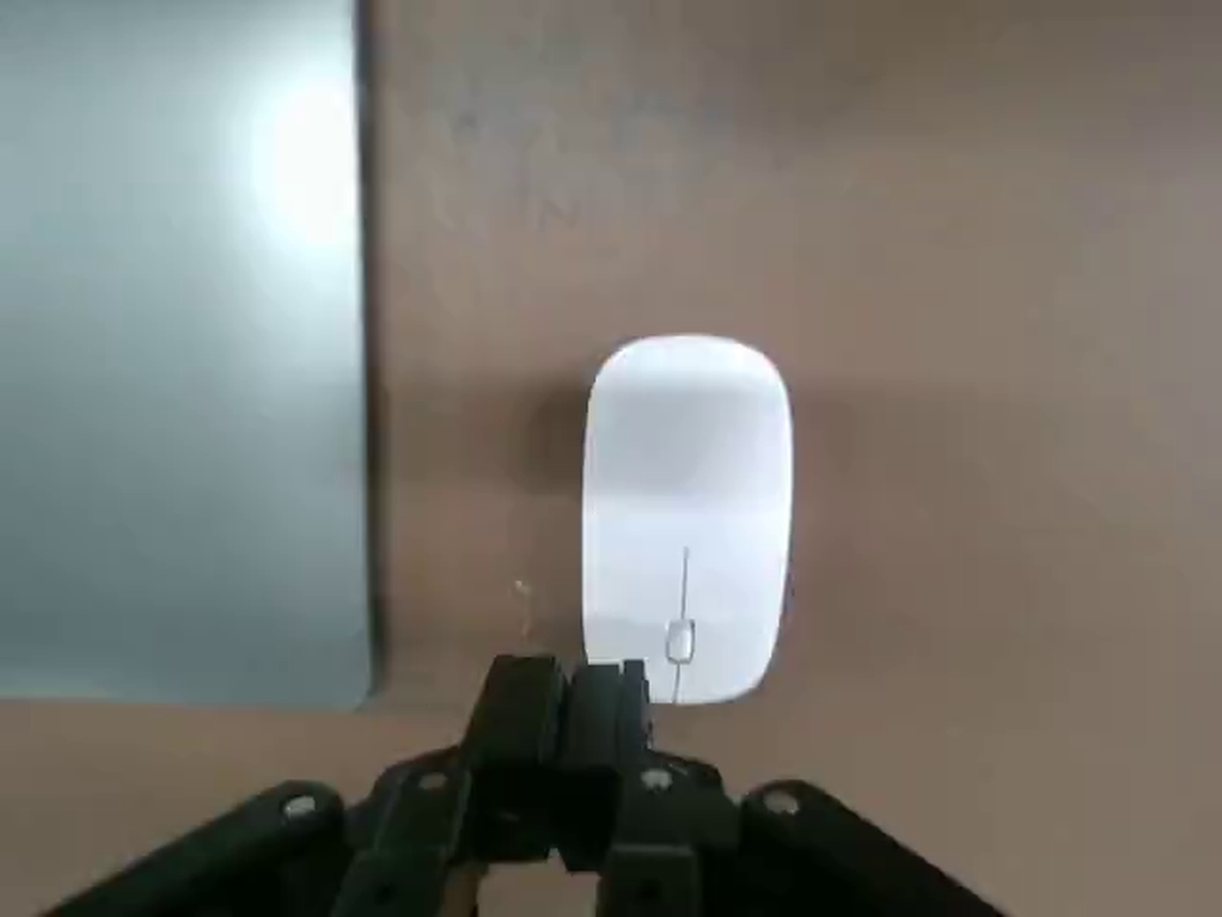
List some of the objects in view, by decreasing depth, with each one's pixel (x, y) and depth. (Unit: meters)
1. white computer mouse: [688, 484]; 0.211 m
2. silver laptop: [182, 411]; 0.208 m

